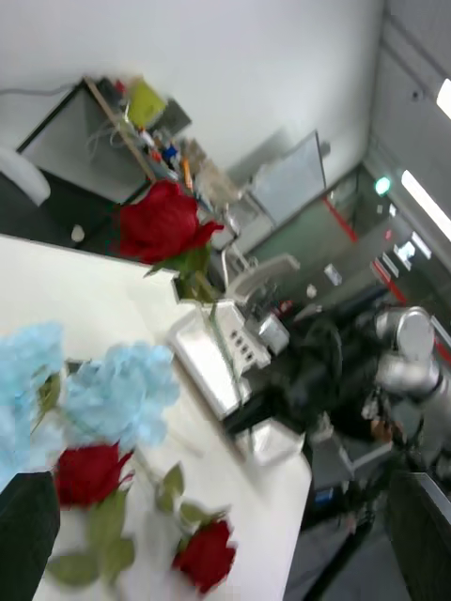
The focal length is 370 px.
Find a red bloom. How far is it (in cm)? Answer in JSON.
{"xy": [207, 558], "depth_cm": 44.7}
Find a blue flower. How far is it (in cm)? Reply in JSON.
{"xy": [126, 397], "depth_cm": 45.8}
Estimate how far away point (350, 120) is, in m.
4.339
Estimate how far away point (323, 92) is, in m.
3.546
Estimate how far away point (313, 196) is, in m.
4.968
